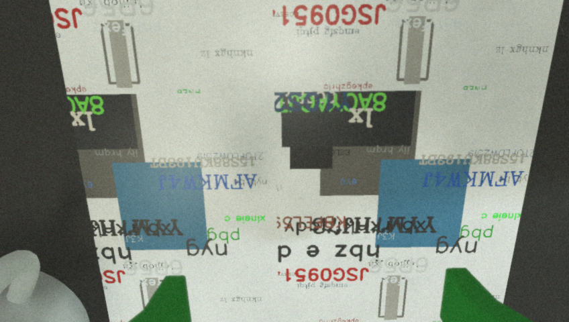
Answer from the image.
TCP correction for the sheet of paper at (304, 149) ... left by 0 cm, up by 3 cm
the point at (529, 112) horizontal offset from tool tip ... right by 10 cm
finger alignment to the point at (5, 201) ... left by 14 cm, up by 0 cm
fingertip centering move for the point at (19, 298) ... left by 13 cm, down by 3 cm
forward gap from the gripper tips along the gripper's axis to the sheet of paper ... 7 cm
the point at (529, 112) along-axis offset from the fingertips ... 7 cm
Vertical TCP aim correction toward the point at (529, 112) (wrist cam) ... up
